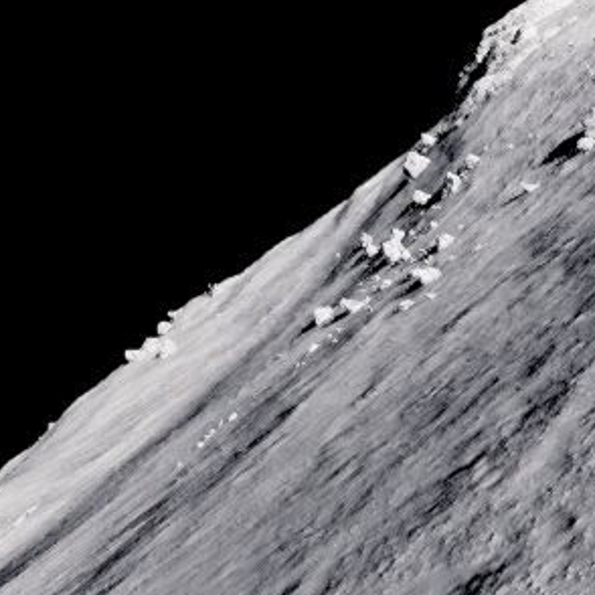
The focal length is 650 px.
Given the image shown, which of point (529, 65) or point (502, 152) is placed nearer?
point (502, 152)

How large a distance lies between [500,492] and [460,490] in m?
0.96

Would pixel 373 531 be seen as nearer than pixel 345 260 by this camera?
Yes

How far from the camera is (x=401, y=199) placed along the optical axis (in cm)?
7958

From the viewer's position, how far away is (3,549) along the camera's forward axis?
55492 mm

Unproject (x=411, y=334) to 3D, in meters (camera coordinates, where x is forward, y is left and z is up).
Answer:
(24.40, -3.85, -1.11)

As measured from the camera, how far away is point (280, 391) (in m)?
32.3

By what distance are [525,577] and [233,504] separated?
1196cm

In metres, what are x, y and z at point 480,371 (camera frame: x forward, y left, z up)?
(15.80, -3.96, -1.49)

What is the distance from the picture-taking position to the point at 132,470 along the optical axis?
46.7 meters

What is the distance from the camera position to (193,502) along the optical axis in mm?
22729

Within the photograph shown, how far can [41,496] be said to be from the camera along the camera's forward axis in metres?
64.4

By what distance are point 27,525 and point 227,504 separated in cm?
4658

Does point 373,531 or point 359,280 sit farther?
point 359,280

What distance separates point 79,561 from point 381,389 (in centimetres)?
1468

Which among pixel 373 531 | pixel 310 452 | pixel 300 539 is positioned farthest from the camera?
pixel 310 452

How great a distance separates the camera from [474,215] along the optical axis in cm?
4242

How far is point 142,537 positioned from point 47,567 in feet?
34.3

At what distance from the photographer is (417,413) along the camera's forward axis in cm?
1595

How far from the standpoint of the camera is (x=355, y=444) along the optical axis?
16956 mm

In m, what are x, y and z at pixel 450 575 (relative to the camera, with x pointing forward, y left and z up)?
(9.28, -1.81, -3.39)

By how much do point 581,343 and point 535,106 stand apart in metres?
52.7

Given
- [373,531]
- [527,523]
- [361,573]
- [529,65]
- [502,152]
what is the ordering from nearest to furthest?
[527,523]
[361,573]
[373,531]
[502,152]
[529,65]
